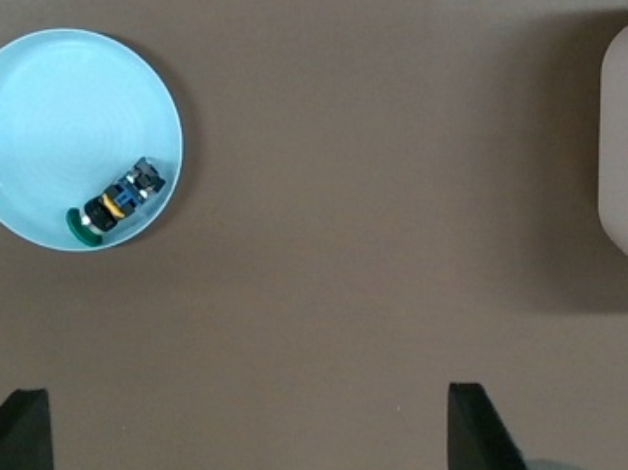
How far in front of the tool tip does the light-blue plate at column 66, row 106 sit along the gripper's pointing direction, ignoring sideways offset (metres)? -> 0.398 metres
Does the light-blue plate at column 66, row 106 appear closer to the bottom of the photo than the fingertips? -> No
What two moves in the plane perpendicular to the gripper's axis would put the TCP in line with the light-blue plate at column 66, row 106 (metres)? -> Left: 0.181 metres, up: 0.059 metres
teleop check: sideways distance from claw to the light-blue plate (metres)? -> Left: 0.181 metres
